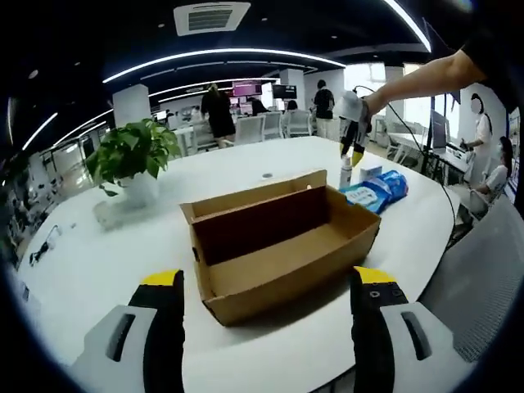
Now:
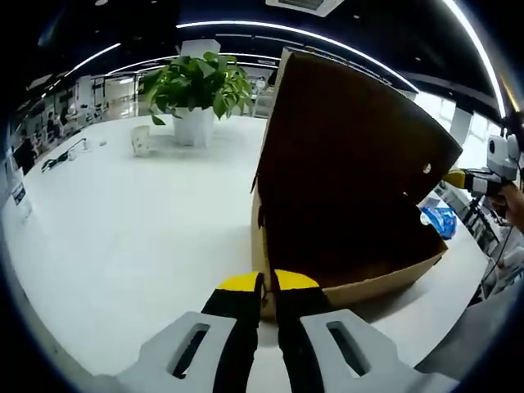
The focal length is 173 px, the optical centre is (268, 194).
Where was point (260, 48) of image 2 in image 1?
[187, 77]
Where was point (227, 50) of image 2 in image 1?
[155, 90]
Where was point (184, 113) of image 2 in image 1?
[128, 181]
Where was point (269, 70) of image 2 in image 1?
[200, 96]
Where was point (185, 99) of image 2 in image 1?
[124, 170]
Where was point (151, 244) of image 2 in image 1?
hidden
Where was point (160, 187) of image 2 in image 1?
[133, 252]
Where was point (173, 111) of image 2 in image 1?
[119, 184]
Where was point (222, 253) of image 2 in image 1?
[190, 287]
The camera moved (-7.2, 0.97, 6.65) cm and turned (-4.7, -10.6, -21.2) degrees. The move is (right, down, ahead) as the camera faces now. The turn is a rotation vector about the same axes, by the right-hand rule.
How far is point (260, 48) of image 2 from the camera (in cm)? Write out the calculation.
Match in image 1: (187, 77)
Lens distortion: too large to triangulate
Depth ≈ 451.4 cm
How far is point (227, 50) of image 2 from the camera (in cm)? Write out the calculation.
Match in image 1: (155, 90)
Lens distortion: too large to triangulate
Depth ≈ 453.3 cm
